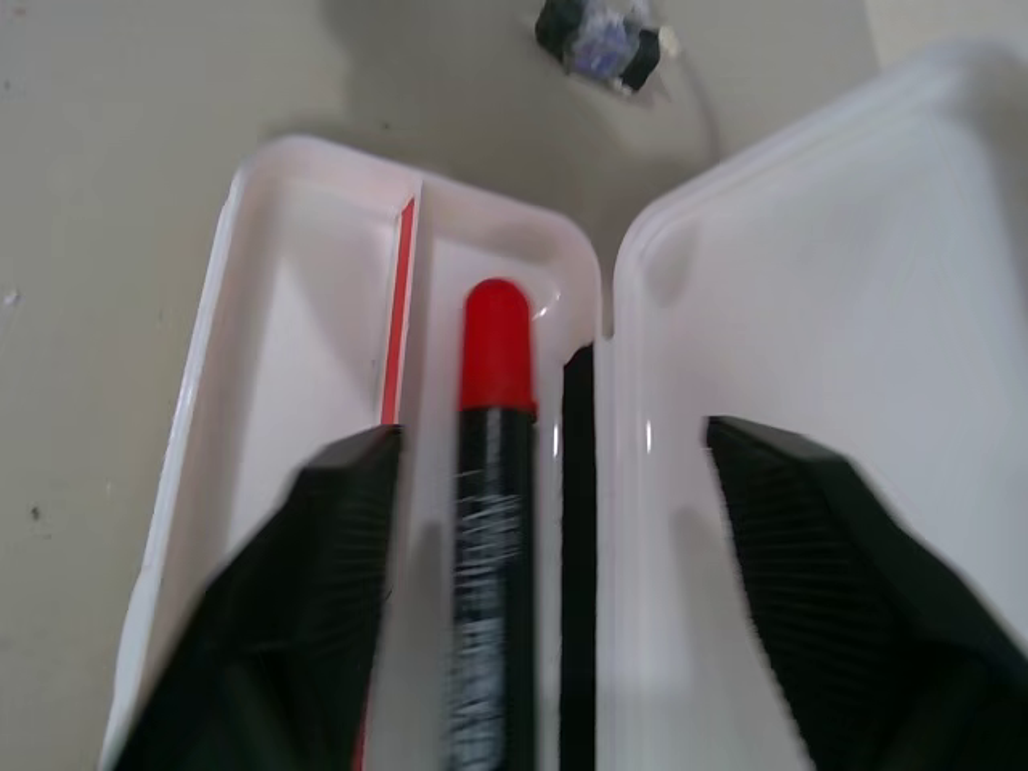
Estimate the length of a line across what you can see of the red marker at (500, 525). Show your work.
Physical span ≈ 1.7 cm
Opposite edges: (456, 525), (532, 525)
Span in the image = 532 − 456 = 76 px
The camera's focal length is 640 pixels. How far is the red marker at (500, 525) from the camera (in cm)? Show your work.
Depth = focal length × physical span ÷ span in the image = 640 × 1.7 ÷ 76 = 14.3 cm
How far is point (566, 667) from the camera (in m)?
0.145
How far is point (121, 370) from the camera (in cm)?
12.6
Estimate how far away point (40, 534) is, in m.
0.113
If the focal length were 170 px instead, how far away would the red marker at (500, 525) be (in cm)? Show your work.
Depth = focal length × physical span ÷ span in the image = 170 × 1.7 ÷ 76 = 3.8 cm
